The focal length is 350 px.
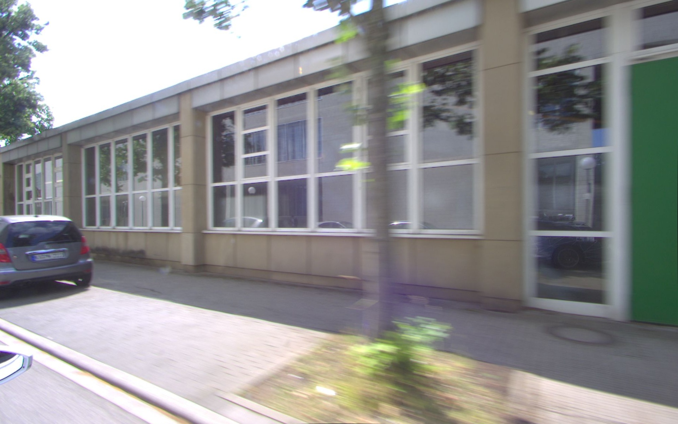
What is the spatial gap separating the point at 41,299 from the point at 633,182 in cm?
999

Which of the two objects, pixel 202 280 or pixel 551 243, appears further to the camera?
pixel 202 280

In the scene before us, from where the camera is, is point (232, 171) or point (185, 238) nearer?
point (185, 238)

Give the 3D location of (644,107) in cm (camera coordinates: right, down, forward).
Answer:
(411, -143, 467)

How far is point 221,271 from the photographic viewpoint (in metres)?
9.12

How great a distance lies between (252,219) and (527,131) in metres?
6.76

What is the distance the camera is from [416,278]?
6.17m

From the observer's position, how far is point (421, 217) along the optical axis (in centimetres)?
634

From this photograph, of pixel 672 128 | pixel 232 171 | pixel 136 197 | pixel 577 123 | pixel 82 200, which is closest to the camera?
pixel 672 128

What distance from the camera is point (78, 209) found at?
13.5m

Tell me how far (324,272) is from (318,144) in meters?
2.66

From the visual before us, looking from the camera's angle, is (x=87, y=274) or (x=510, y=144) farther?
(x=87, y=274)

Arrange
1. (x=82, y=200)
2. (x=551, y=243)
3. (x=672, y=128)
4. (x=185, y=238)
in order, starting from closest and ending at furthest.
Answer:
(x=672, y=128) < (x=551, y=243) < (x=185, y=238) < (x=82, y=200)

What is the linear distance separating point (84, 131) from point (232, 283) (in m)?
9.18

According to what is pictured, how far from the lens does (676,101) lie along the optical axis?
14.7 feet

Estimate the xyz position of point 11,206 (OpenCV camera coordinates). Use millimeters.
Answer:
(-16626, -585, 17560)

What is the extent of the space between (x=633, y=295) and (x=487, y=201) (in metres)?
2.22

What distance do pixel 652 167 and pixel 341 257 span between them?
500 centimetres

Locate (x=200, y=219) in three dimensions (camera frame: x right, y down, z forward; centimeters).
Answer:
(-372, 4, 928)

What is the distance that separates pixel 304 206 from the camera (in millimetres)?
9263

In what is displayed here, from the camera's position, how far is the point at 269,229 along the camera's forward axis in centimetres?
837

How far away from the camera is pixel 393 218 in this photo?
9.46ft

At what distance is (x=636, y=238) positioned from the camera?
4701 mm
